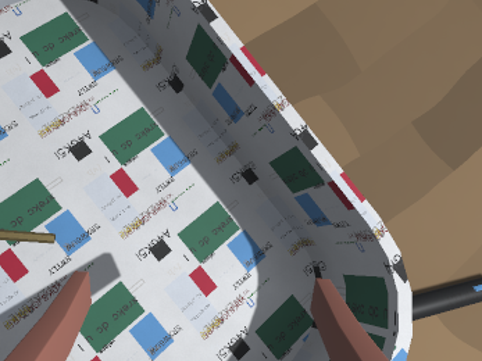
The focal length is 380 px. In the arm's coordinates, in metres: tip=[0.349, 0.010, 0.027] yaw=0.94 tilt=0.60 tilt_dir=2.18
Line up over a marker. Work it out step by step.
Marker: pixel (460, 295)
Where the gripper would land if lowered vertically: (164, 277)
Gap right in the picture ≈ 0.197 m
Gap up in the picture ≈ -0.007 m
Picture right, in the arm's axes = (cos(yaw), sin(yaw)) = (cos(0.94), sin(0.94)) = (0.590, 0.808)
Picture up, in the arm's axes = (-sin(yaw), cos(yaw)) = (-0.808, 0.590)
Move = gap right * picture right + gap up * picture up = 0.197 * (0.590, 0.808) + (-0.007) * (-0.808, 0.590) = (0.122, 0.155) m
Target = tip + move = (0.349, 0.010) + (0.122, 0.155) = (0.471, 0.165) m
Length of the move = sqrt(0.122^2 + 0.155^2) = 0.197 m
Lined up to begin with (within 0.02 m)? 0.197 >= 0.02, so no
